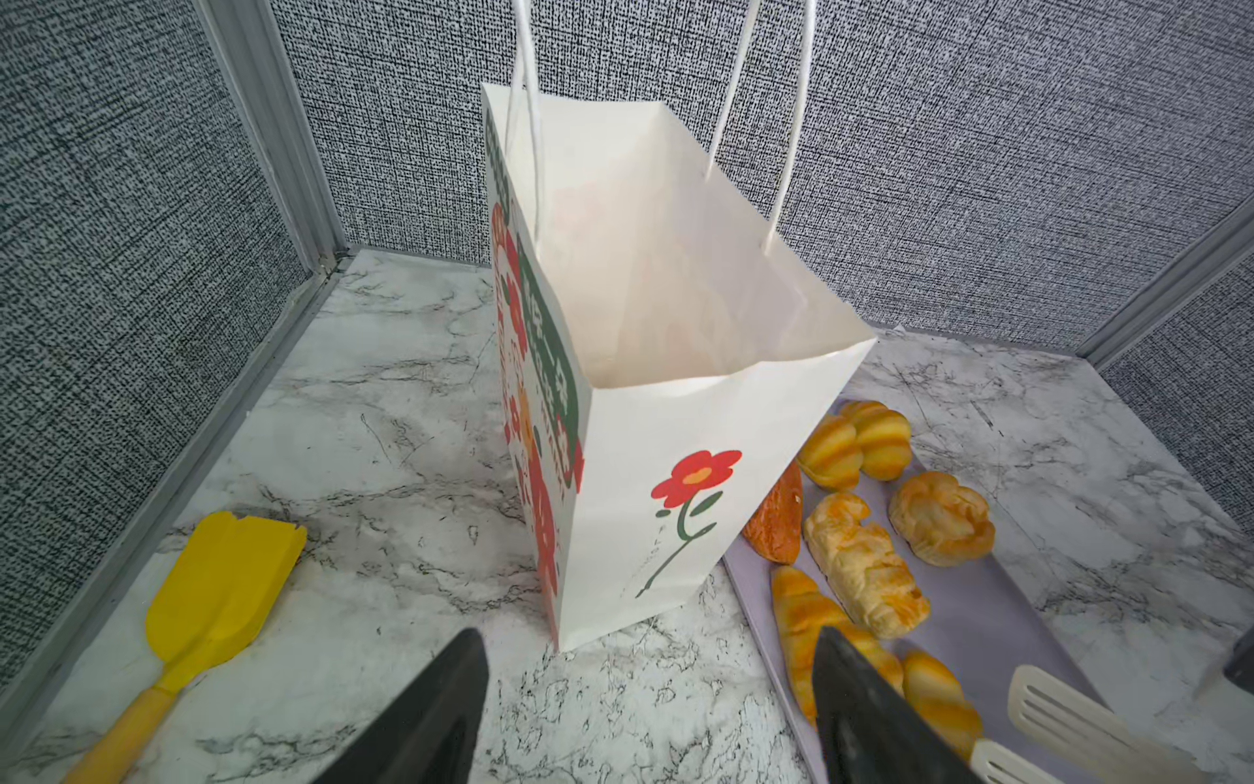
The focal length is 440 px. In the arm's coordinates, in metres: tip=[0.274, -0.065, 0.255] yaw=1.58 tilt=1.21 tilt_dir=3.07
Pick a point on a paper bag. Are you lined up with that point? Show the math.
Paper bag: pixel (624, 434)
Going straight down, the gripper lands at: (565, 770)
Offset right in the picture ≈ -0.003 m
Offset up in the picture ≈ 0.061 m
Picture right, in the arm's axes = (cos(yaw), sin(yaw)) = (cos(1.58), sin(1.58)) = (-0.009, 1.000)
Picture up, in the arm's axes = (-sin(yaw), cos(yaw)) = (-1.000, -0.009)
Move = offset right × picture right + offset up × picture up = -0.003 × (-0.009, 1.000) + 0.061 × (-1.000, -0.009) = (-0.061, -0.004) m
New position = tip + move = (0.274, -0.065) + (-0.061, -0.004) = (0.213, -0.069) m
Length of the move = √((-0.061)² + (-0.004)²) = 0.061 m
Lined up (within 0.02 m)? 0.061 ≥ 0.02, so no
